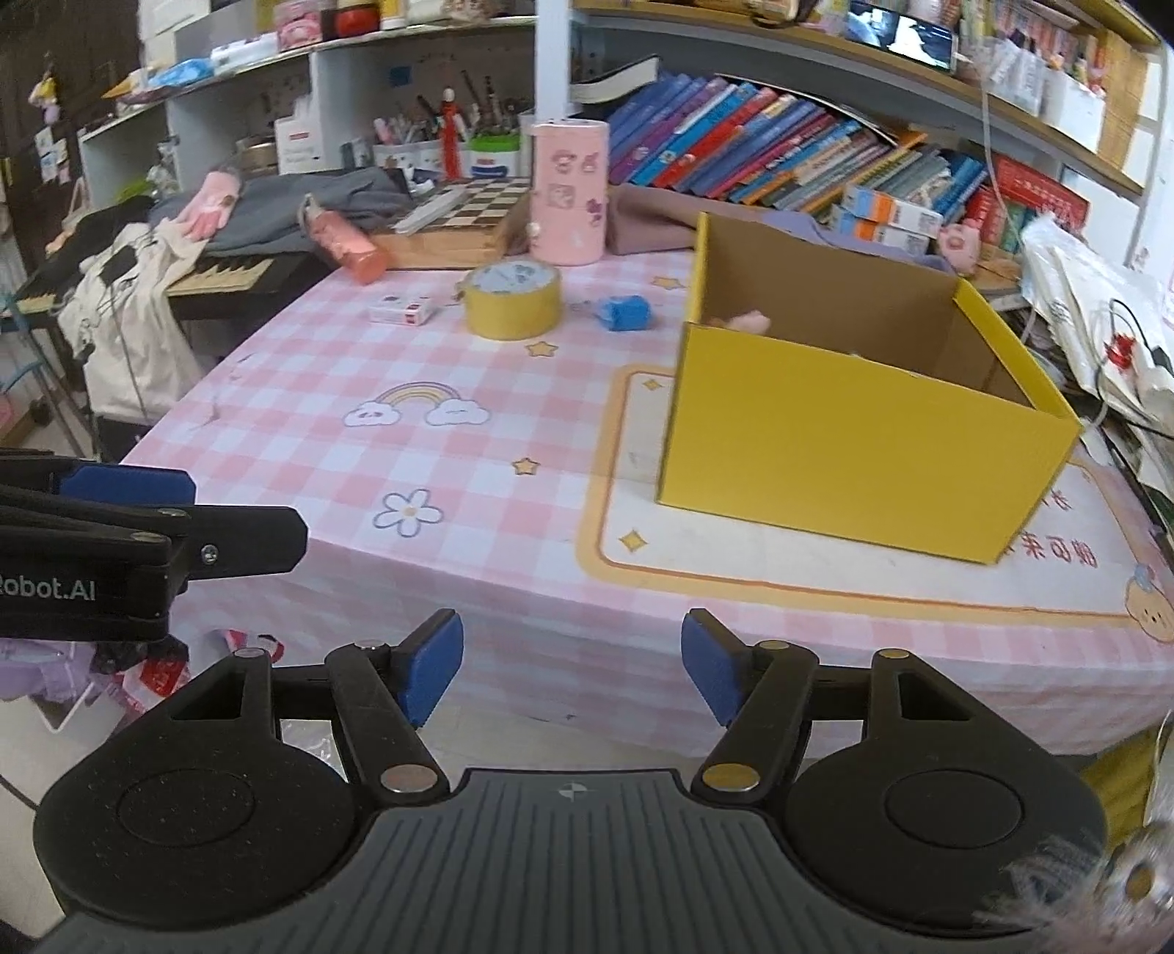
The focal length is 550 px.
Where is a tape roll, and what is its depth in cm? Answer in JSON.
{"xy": [511, 299], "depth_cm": 41.1}
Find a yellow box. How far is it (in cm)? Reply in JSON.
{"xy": [890, 415], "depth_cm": 22.4}
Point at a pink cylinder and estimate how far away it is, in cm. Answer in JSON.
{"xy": [569, 203], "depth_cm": 50.6}
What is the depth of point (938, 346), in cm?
37.8
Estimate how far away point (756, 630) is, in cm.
25.0
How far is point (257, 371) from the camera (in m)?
0.400
